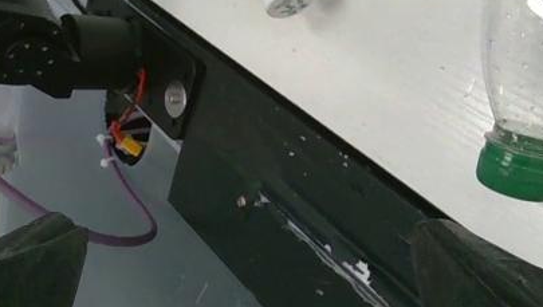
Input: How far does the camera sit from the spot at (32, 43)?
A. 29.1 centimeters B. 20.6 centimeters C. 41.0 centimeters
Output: C
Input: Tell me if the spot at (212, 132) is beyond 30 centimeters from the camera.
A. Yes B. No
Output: A
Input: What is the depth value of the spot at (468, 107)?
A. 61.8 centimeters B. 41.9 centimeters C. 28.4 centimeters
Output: C
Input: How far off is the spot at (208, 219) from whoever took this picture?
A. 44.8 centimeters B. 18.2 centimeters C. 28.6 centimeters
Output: A
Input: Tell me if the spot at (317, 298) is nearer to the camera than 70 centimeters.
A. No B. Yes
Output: B
